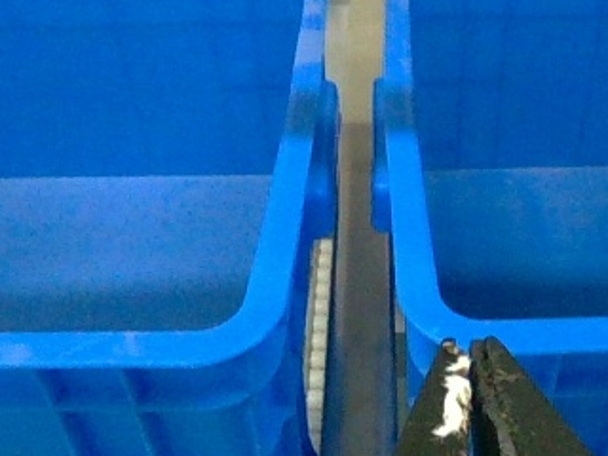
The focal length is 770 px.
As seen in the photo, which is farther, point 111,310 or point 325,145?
point 111,310

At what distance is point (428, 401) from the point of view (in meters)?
0.084

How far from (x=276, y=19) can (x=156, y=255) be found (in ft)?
0.584

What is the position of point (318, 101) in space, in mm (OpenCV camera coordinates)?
(7, -63, 381)

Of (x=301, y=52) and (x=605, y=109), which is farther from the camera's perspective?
(x=605, y=109)

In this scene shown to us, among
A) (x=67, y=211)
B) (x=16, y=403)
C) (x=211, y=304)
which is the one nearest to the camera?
(x=16, y=403)

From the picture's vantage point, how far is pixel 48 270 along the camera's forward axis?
0.536 m

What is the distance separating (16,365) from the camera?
0.251 metres

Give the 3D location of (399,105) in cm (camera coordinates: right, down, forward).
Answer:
(4.6, -5.9, 36.5)

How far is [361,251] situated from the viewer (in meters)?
0.490

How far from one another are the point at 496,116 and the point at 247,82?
0.586 ft

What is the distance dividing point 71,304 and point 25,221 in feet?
0.315

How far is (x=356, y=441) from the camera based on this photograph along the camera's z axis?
387 millimetres

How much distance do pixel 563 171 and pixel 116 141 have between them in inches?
13.11

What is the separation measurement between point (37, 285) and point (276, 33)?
22.9cm

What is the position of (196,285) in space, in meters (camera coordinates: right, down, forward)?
(-0.069, 0.037, 0.511)

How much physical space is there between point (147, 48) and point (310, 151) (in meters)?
0.225

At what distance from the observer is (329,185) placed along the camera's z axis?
0.365m

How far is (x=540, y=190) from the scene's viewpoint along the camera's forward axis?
0.551 metres

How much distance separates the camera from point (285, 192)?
31.5cm

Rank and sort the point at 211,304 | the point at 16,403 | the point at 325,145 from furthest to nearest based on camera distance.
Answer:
1. the point at 211,304
2. the point at 325,145
3. the point at 16,403

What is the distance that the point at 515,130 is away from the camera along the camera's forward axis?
0.547m
